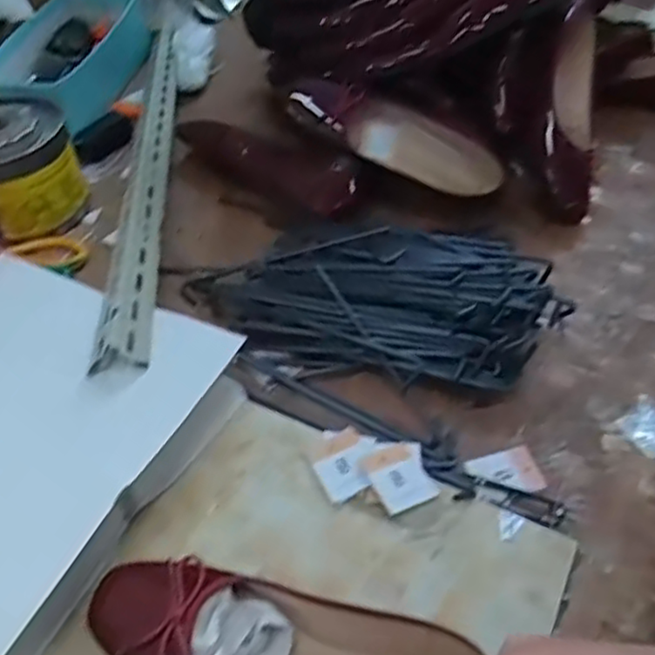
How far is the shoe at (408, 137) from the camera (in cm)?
76.1
